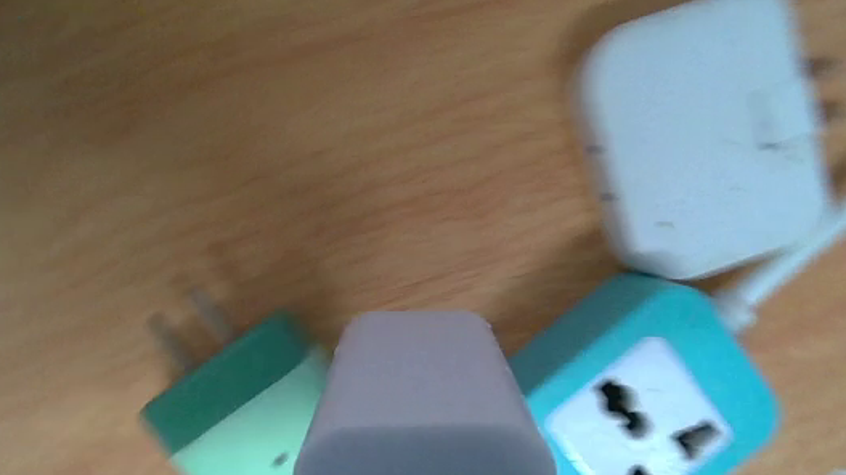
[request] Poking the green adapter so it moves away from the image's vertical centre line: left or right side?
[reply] Right
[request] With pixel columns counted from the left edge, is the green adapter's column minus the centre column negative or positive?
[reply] Negative
